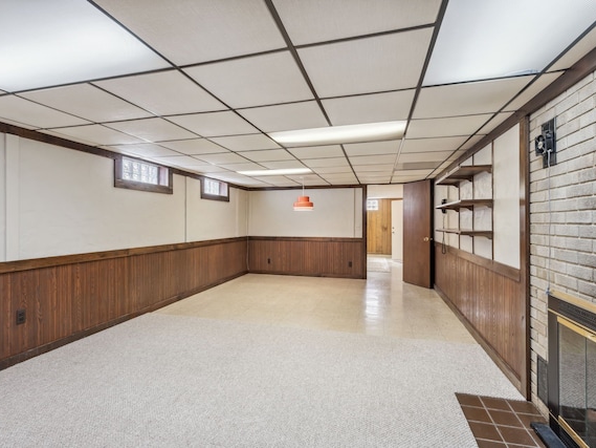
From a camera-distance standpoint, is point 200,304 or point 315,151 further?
point 200,304

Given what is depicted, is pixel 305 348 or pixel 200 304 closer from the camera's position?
pixel 305 348

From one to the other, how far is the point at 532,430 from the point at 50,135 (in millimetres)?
4984

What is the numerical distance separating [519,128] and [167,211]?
4.80 metres

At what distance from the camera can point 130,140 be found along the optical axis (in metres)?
3.42

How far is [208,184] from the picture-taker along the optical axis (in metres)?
6.50

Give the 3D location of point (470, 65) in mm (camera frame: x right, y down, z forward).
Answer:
(1001, -919, 1796)

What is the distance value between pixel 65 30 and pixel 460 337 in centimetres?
447

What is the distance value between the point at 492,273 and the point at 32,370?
4573 mm

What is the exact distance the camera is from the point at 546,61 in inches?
69.8

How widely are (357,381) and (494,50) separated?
2538 mm

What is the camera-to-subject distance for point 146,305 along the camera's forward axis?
15.1ft

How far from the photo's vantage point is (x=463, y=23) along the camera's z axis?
1410 mm

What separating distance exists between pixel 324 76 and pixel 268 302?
4069mm

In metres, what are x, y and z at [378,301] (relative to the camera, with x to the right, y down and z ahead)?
(1.40, 1.35, 5.35)

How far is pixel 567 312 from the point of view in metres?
1.87

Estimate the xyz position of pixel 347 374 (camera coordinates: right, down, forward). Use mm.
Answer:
(442, 1355, 2773)

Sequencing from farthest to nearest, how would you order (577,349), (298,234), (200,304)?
1. (298,234)
2. (200,304)
3. (577,349)

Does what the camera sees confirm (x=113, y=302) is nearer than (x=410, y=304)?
Yes

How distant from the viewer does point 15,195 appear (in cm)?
295

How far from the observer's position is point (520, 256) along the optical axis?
2579 millimetres

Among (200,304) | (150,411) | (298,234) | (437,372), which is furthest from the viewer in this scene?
(298,234)

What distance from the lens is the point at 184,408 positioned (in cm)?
223
